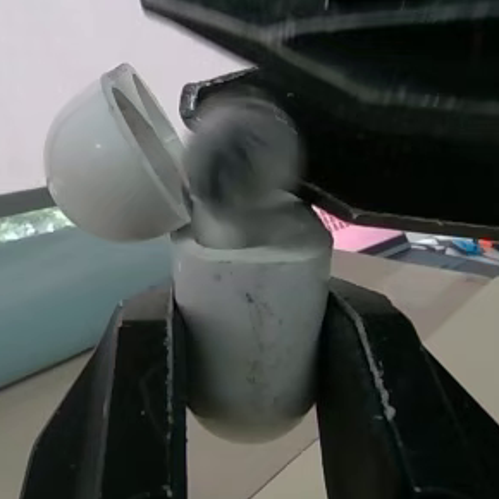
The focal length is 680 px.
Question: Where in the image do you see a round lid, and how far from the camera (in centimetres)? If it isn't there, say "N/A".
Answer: (107, 157), 7 centimetres

